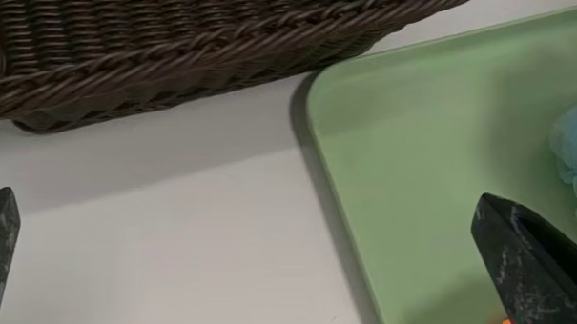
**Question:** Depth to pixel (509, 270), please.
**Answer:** About 11.6 cm from the camera.

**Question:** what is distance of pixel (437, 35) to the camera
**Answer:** Depth: 43.2 cm.

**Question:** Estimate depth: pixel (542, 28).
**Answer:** Somewhere near 43.8 cm.

